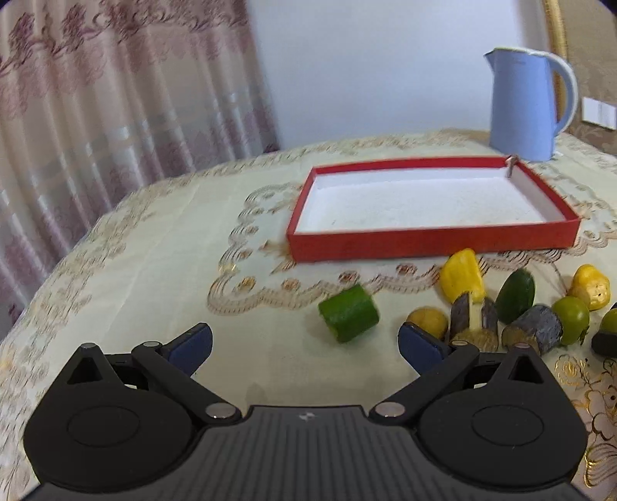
> Can you tell how far the surface at (385,266) is from the camera? No need to be exact.
26cm
> Can you tell how far the surface at (426,181) is from the camera? No need to be exact.
38cm
> Can you tell how far the surface at (432,380) is from the camera? No need to be exact.
7cm
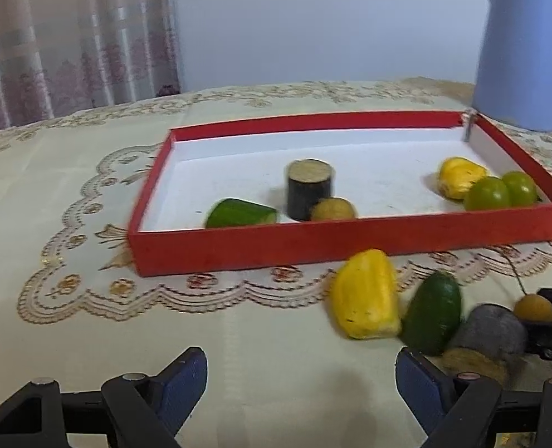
> Can you tell how far the surface at (272,96) is from the camera? No need to be exact.
60cm
> Can you tell how far the surface at (289,48) is from the camera? No need to be exact.
120cm
> Can you tell how far the surface at (413,268) is from the camera? No need to be exact.
25cm
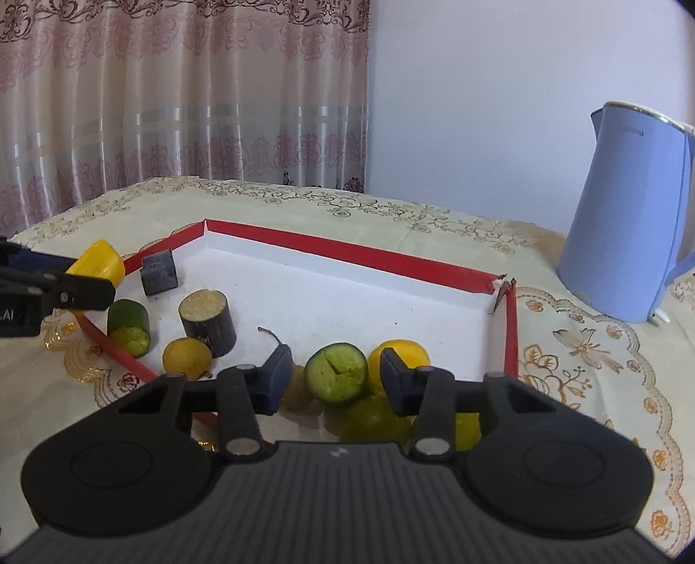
> Can you tell how far the surface at (316,387) is from the camera? No need to be exact.
13cm
> Can you tell how far the surface at (461,15) is from the camera? No need to be exact.
76cm
> Can you tell how far the surface at (534,109) is from the camera? No need to be exact.
75cm
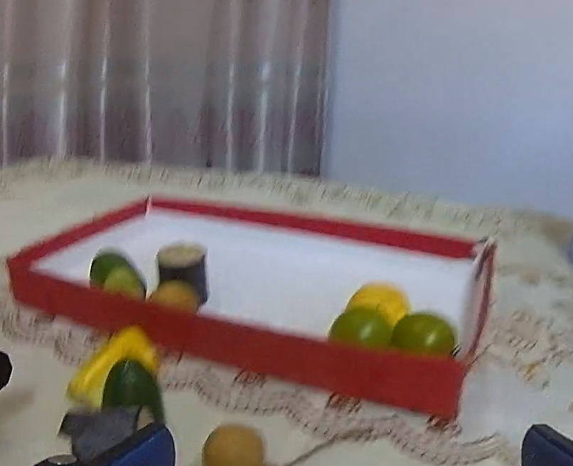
> Can you tell how far the surface at (367,309) is from the camera? No need to be exact.
29cm
> Can you tell how far the surface at (375,53) is from the camera? No need to be exact.
134cm
> Can you tell how far the surface at (56,409) is from the camera? No need to be exact.
24cm
